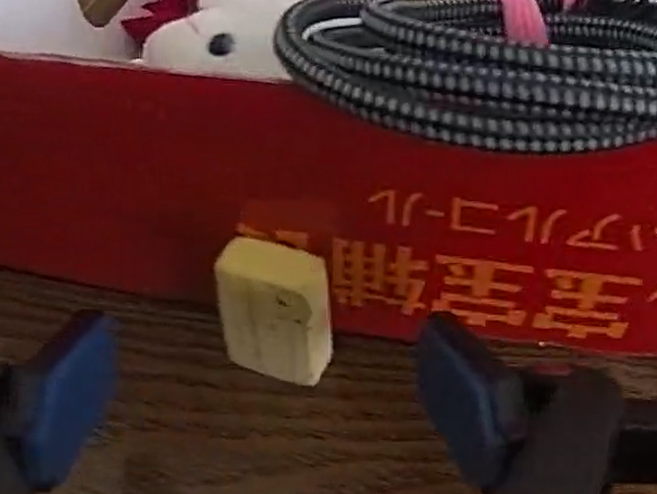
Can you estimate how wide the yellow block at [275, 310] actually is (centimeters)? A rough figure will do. 2 centimeters
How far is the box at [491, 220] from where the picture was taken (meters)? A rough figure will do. 0.15 meters
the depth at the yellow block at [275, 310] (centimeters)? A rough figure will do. 17 centimeters
